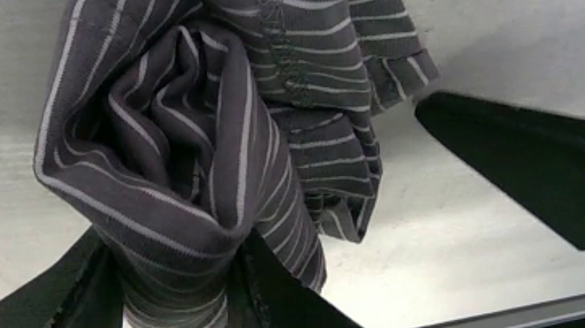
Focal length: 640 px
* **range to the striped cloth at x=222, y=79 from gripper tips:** 0.044 m
